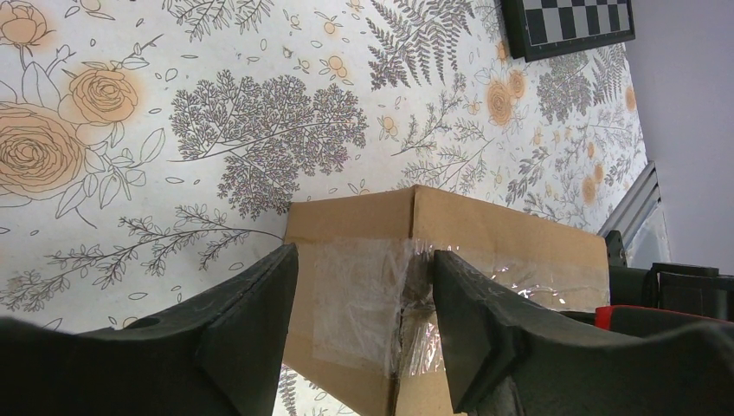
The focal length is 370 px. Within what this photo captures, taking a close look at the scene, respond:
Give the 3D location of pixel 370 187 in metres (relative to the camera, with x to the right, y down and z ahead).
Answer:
(0.001, -0.018, 0.279)

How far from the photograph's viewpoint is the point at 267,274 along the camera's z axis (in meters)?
0.110

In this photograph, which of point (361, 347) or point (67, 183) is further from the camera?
point (67, 183)

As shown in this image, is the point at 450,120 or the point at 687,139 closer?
the point at 450,120

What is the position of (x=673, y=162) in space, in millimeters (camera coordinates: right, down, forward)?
(527, -85, 636)

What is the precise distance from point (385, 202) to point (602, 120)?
51.1cm

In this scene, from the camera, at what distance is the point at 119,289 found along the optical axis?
0.606 feet

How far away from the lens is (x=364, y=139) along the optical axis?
27.6cm

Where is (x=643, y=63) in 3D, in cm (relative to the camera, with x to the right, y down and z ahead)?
(44.4, -23.9, 59.4)

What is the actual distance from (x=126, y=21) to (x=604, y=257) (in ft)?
1.026

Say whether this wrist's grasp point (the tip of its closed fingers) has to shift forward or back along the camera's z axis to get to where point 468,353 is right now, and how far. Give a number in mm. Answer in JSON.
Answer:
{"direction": "back", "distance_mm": 51}

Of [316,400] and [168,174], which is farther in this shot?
[316,400]

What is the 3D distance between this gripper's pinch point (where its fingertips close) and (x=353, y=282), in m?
0.016

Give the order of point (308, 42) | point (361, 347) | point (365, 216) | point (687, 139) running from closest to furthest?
point (361, 347) → point (365, 216) → point (308, 42) → point (687, 139)

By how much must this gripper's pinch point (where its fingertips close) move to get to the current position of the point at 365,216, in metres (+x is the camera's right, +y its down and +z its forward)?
(0.001, -0.017, 0.020)

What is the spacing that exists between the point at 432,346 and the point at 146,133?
0.175 meters

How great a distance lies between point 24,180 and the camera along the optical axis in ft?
0.539

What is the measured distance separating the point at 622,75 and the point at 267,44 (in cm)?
58.8

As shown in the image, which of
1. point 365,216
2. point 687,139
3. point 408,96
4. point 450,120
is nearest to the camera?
point 365,216

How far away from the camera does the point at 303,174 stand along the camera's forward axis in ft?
0.808

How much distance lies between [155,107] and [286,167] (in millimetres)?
79

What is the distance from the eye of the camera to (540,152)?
0.426 metres

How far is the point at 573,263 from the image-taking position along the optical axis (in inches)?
8.46

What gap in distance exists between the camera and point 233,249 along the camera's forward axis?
0.219m

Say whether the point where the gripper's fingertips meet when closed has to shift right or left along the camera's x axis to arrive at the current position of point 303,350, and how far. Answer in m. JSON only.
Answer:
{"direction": "left", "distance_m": 0.030}

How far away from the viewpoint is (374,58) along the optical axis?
0.928 ft

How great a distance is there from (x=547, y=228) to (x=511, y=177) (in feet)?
0.660
